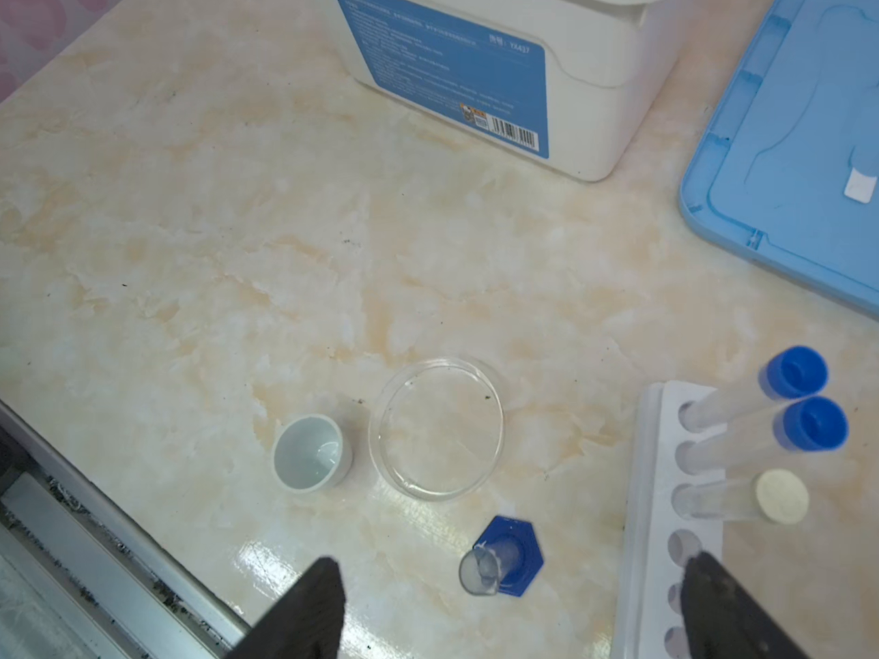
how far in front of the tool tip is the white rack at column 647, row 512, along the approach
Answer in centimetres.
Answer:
12 centimetres
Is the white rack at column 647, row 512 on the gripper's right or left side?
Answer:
right
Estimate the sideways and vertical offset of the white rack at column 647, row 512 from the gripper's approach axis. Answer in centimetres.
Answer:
8 centimetres to the right, then 11 centimetres down
